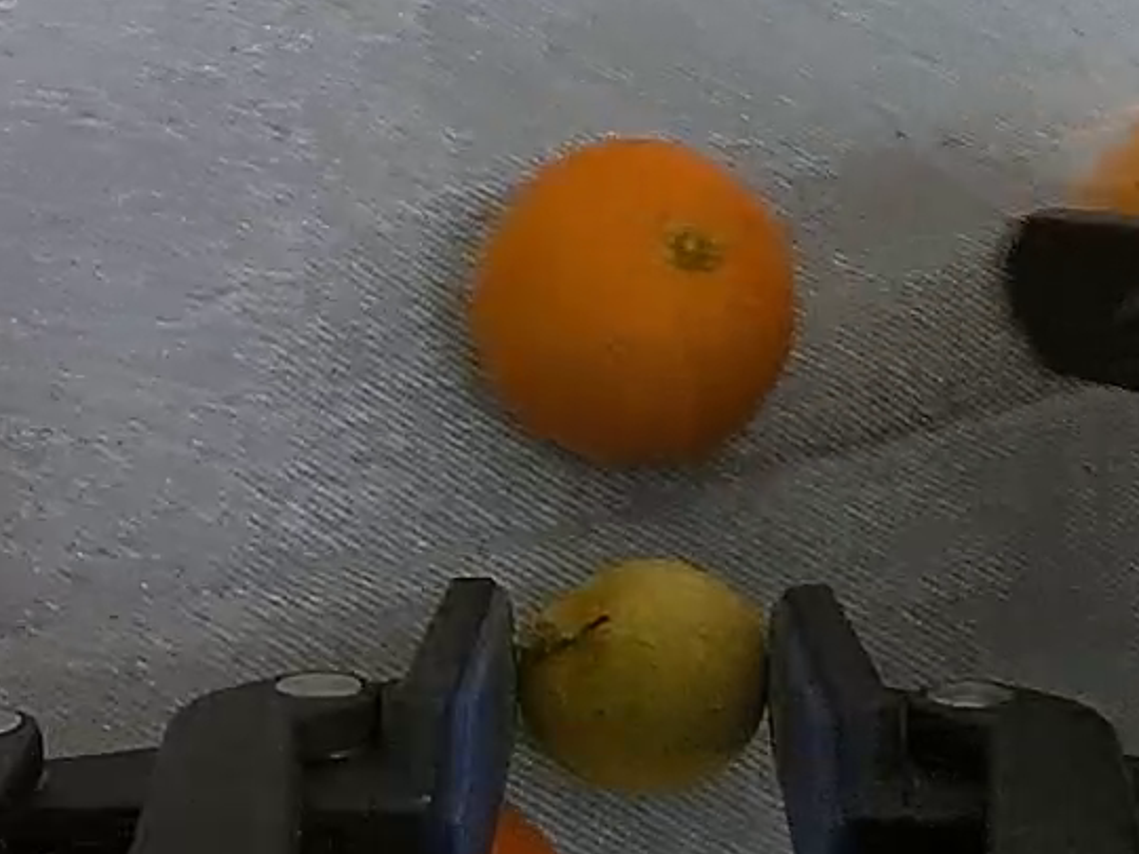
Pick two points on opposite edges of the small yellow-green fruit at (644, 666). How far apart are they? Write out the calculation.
Real size ~ 2.3 cm
Endpoints: (644, 559), (644, 796)
Size in pixels = 796 - 559 = 237 px
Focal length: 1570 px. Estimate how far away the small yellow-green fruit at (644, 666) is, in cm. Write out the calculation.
Distance from the camera = focal length * real size / size in pixels = 1570 * 2.3 / 237 = 15.2 cm
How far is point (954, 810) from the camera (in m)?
0.098
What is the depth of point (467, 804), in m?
0.108
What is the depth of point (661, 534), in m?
0.197
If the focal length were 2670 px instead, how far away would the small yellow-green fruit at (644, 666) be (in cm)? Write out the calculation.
Distance from the camera = focal length * real size / size in pixels = 2670 * 2.3 / 237 = 25.9 cm
